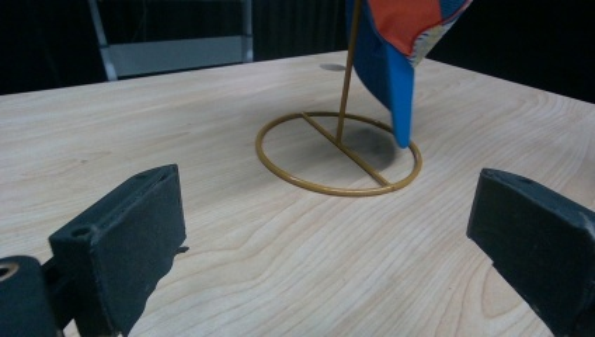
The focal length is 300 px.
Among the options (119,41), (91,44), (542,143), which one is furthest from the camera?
(119,41)

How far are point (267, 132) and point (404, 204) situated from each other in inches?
6.10

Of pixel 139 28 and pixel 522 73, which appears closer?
pixel 522 73

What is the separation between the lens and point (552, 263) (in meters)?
0.07

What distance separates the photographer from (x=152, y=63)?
5.102ft

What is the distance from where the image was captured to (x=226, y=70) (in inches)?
19.18

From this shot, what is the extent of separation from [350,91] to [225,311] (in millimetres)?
363

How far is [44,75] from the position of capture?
1.26 metres

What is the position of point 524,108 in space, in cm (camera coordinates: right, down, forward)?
(32.8, -8.5, 43.4)

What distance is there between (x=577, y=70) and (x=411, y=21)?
4.175ft

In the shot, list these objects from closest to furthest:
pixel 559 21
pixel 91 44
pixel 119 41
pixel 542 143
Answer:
pixel 542 143
pixel 559 21
pixel 91 44
pixel 119 41

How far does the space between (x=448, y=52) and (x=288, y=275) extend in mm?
1542

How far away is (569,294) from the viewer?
0.210 feet

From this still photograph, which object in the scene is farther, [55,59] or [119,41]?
[119,41]

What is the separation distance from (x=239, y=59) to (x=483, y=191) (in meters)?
1.91

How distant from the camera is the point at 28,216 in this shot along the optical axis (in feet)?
0.64

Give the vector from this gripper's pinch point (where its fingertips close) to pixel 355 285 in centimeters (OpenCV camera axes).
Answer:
(2.2, 5.8, 5.6)

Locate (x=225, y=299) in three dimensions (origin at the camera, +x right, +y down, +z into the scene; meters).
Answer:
(-0.036, 0.068, 0.155)

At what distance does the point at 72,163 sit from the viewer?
249 millimetres

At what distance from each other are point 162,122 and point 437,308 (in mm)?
297

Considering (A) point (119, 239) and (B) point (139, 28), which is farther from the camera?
(B) point (139, 28)

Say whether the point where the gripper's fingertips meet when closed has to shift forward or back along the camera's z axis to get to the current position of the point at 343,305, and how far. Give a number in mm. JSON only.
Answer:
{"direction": "forward", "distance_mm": 45}

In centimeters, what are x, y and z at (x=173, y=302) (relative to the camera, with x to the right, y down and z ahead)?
(-6.2, 6.8, 15.2)

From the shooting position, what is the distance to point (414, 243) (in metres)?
0.20

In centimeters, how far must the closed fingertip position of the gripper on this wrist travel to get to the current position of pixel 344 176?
14.8

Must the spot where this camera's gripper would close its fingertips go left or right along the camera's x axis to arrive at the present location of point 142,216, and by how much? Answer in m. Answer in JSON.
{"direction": "left", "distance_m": 0.047}

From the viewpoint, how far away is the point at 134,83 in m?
0.42
